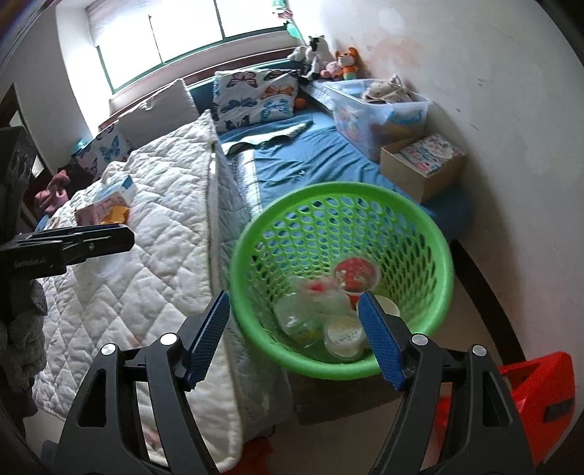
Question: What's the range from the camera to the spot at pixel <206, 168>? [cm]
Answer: ~37.6 cm

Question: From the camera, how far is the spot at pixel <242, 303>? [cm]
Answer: ~23.4 cm

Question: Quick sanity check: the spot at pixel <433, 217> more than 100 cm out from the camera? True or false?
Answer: false

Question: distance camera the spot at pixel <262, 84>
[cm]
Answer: ~126.6 cm

